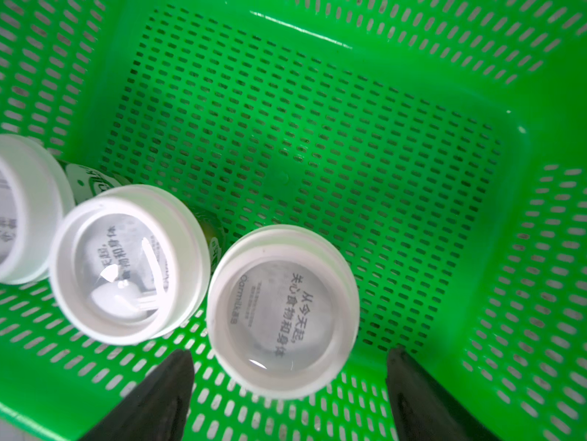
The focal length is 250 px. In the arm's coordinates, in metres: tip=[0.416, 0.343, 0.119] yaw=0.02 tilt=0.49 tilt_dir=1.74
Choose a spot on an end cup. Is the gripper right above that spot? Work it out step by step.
End cup: at (282, 310)
Going straight down, the gripper lands at: (294, 340)
Offset right in the picture ≈ -0.006 m
Offset up in the picture ≈ 0.012 m
Picture right, in the arm's axes = (cos(yaw), sin(yaw)) = (cos(0.02), sin(0.02)) = (1.000, 0.020)
Picture up, in the arm's axes = (-sin(yaw), cos(yaw)) = (-0.020, 1.000)
Move = offset right × picture right + offset up × picture up = -0.006 × (1.000, 0.020) + 0.012 × (-0.020, 1.000) = (-0.006, 0.012) m
New position = tip + move = (0.416, 0.343) + (-0.006, 0.012) = (0.410, 0.355) m
Distance to move = √((-0.006)² + 0.012²) = 0.013 m
Lined up (within 0.02 m)? 0.013 < 0.02, so yes
